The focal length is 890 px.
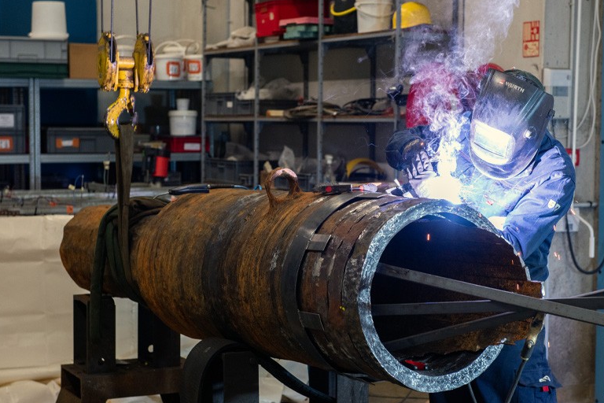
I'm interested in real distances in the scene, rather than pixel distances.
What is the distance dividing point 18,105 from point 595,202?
4.64 meters

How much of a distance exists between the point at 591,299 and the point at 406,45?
156 inches

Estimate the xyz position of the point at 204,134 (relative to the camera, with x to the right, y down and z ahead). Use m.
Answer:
(-0.86, -0.59, 7.89)

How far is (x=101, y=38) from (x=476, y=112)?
1.21 m

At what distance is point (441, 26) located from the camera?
18.1 ft

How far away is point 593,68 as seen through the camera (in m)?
4.87

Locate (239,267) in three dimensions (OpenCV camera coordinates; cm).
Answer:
(-14, 14, 194)

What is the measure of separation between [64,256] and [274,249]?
1396 mm

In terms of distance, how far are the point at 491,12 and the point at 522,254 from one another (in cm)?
272

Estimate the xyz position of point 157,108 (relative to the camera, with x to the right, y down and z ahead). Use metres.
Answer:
(-1.44, -0.93, 8.90)

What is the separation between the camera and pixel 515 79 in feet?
9.46

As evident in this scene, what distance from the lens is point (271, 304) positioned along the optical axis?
1.82m

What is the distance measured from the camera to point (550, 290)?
16.1 feet

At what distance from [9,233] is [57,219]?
0.82 ft

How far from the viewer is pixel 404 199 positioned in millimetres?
1769

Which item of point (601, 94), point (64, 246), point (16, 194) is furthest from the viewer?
point (16, 194)

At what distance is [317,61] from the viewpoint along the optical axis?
712cm

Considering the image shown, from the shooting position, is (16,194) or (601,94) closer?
(601,94)

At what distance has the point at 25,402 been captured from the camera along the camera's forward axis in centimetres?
446

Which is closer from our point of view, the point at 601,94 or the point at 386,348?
the point at 386,348

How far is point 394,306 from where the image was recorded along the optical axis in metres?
1.72

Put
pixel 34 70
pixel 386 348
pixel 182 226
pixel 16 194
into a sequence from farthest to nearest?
pixel 34 70
pixel 16 194
pixel 182 226
pixel 386 348

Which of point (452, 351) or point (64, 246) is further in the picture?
point (64, 246)
